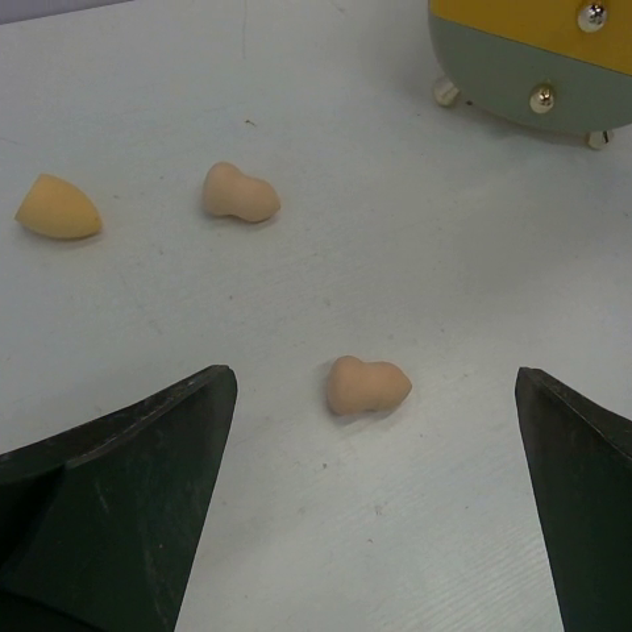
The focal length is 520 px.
Quick one: fingertip distance to the shiny round knob near <590, 25>, in centimetres? Digits only.

33

